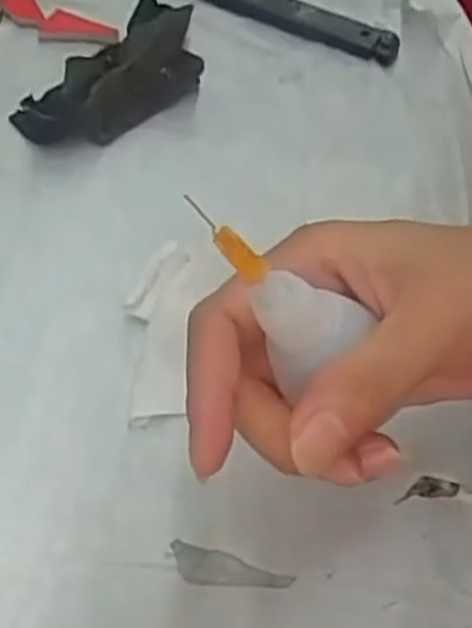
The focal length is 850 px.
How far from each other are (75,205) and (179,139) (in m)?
0.056

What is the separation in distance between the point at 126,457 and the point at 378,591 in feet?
0.304

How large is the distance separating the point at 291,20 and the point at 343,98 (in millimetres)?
48

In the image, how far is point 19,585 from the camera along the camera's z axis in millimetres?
255

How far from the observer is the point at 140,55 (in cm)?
36.1

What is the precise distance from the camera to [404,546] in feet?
0.873

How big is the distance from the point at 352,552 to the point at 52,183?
18.6cm

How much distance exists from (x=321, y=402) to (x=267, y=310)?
25 millimetres

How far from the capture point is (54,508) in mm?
270

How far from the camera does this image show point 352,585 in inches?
10.19

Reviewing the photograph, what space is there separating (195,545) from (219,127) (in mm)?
183

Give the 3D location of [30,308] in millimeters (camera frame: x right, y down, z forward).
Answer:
(-75, -2, 309)

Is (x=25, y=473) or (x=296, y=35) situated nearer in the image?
(x=25, y=473)

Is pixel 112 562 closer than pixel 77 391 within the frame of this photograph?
Yes

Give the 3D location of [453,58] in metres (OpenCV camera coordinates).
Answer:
(0.097, -0.113, 0.388)

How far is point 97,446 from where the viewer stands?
283 millimetres

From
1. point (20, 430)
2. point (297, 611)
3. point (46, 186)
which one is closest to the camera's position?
point (297, 611)

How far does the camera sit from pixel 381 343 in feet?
0.682

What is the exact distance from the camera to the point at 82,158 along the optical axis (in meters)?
0.348

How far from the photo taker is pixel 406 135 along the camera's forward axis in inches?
14.57

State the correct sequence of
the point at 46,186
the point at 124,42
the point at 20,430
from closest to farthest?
the point at 20,430
the point at 46,186
the point at 124,42

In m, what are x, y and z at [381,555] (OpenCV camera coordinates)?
(0.046, 0.077, 0.264)
